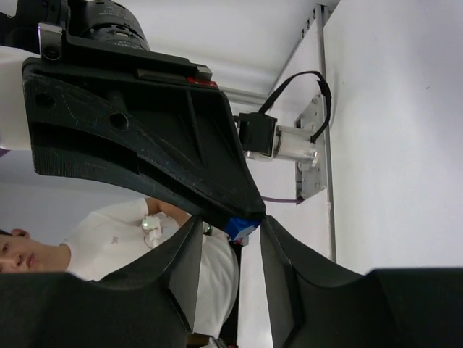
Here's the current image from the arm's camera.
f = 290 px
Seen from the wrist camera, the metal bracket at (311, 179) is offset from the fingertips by 5.9in to the right.
